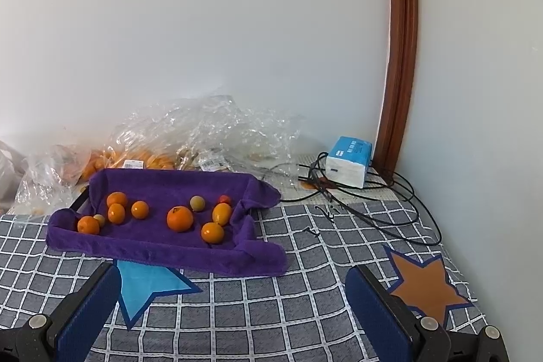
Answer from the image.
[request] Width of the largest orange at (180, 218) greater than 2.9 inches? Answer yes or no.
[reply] No.
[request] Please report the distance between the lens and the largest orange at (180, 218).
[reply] ~406 millimeters.
